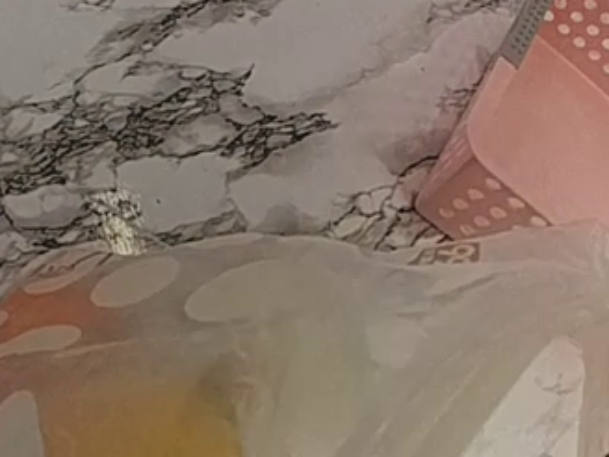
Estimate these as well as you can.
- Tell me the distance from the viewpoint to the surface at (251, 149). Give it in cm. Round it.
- Around 33 cm.
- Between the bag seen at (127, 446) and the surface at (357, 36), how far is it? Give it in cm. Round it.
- Around 30 cm.
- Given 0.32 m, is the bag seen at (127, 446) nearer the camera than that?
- Yes.
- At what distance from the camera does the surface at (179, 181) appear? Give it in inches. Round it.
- 12 in from the camera.
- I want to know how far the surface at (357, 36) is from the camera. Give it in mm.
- 379 mm, roughly.
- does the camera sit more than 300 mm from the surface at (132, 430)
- No.
